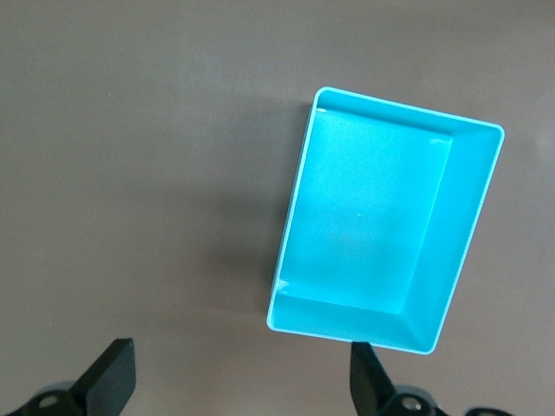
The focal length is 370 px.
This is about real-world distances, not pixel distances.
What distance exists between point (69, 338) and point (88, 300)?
77 mm

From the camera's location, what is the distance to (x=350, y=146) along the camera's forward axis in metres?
0.55

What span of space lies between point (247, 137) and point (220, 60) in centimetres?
11.2

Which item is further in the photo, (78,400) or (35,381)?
(35,381)

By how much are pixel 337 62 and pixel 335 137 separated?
104 millimetres

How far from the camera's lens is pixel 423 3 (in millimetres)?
517

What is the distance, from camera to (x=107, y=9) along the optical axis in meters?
0.50

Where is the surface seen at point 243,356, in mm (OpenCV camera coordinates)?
(-56, 248, 605)

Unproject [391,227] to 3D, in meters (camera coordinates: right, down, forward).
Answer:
(0.176, 0.030, 0.573)

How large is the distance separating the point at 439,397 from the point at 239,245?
0.45m

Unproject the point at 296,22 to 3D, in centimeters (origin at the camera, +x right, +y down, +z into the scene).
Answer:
(2.5, -25.7, 51.3)

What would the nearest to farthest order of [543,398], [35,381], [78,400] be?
[78,400]
[35,381]
[543,398]

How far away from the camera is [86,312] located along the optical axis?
57.7cm

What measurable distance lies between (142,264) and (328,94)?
1.224 ft

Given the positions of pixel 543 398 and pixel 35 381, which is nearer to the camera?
pixel 35 381

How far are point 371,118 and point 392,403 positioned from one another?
482 millimetres

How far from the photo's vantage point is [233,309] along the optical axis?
589 millimetres

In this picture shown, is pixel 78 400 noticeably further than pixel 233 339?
No

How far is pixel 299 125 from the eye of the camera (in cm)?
54.0

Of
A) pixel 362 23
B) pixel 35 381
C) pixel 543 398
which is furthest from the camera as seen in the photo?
pixel 543 398

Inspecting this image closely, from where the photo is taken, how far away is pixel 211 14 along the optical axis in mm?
506

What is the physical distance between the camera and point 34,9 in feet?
1.62

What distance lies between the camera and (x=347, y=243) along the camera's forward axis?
0.57 metres
